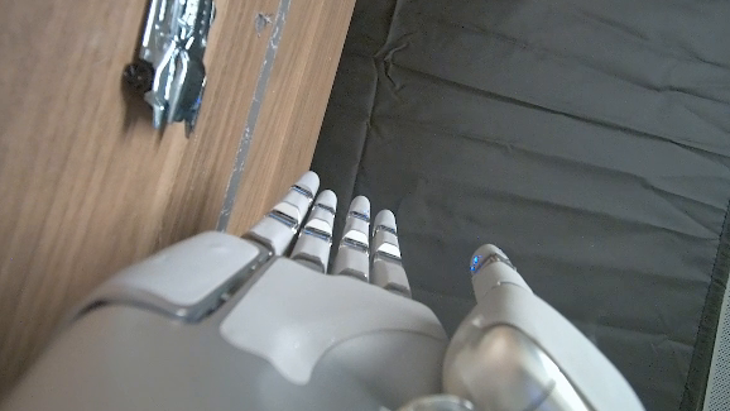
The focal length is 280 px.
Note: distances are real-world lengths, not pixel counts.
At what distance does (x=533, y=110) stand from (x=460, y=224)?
0.254 m

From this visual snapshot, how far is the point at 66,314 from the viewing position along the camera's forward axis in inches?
5.07

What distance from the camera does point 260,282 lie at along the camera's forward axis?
0.068m

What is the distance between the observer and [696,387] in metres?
0.526

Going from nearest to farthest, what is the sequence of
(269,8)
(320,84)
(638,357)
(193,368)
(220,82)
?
1. (193,368)
2. (220,82)
3. (269,8)
4. (320,84)
5. (638,357)

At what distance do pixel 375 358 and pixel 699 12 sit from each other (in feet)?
2.957

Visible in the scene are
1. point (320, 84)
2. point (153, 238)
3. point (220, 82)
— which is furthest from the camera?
point (320, 84)

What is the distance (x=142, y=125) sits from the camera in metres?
0.142

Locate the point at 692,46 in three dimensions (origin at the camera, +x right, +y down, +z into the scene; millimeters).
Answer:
(653, -293, 536)

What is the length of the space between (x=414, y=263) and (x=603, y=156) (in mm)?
422

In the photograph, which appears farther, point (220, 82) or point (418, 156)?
point (418, 156)

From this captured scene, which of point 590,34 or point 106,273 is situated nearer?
point 106,273

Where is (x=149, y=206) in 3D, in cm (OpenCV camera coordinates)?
(-11.8, 0.1, 16.0)

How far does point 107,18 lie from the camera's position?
0.376 ft

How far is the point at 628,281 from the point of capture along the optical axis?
1.750 feet

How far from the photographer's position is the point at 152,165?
15.5cm

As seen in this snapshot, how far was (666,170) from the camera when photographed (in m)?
0.534

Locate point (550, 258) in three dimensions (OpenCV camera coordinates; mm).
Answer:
(366, 97, 536)

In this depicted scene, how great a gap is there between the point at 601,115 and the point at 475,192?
0.950 ft

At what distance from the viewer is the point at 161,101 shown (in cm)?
12.9

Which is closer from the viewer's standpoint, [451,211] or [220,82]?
[220,82]

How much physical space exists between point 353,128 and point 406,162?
0.121 metres

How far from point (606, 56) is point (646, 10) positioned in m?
0.114
